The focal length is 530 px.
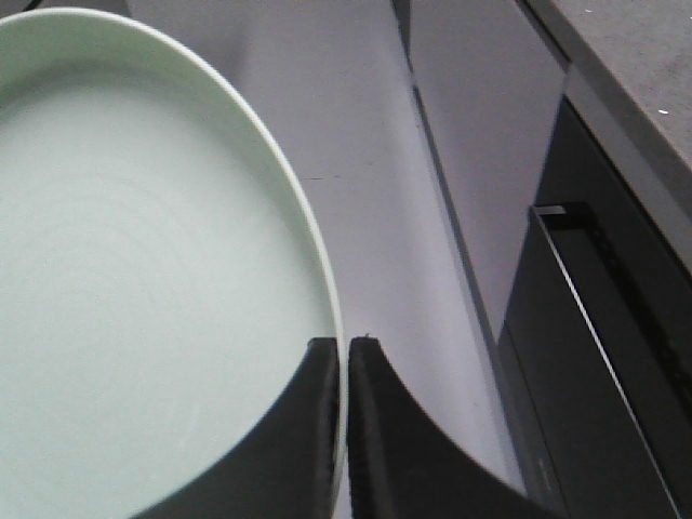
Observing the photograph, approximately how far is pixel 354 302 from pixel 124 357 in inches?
49.53

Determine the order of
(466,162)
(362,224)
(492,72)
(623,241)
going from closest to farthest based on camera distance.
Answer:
(623,241), (492,72), (466,162), (362,224)

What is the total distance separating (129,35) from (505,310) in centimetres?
101.7

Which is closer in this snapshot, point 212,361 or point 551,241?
point 212,361

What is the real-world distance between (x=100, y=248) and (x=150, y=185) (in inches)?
0.97

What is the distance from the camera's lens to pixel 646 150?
1.748ft

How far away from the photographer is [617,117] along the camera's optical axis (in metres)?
0.58

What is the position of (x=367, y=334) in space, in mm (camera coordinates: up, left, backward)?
(-232, -58, -1329)

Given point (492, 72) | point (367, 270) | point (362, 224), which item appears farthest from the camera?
point (362, 224)

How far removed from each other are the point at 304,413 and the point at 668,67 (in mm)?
654

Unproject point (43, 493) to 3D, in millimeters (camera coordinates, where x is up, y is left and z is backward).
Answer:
(-70, 82, -149)

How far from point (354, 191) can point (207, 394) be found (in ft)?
5.21

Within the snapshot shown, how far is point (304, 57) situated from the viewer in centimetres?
239.3

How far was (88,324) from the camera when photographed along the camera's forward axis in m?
0.16

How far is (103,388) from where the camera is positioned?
15.5 centimetres

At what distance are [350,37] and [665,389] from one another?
228.6 centimetres

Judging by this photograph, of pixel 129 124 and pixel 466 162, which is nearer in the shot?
pixel 129 124

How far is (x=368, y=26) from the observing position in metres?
2.59

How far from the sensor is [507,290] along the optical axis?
1050mm

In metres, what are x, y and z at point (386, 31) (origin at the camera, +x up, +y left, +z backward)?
(0.986, -0.202, -2.533)

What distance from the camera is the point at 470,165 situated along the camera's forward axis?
1.29m

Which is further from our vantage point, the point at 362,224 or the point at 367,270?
the point at 362,224

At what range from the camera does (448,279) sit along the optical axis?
56.61 inches
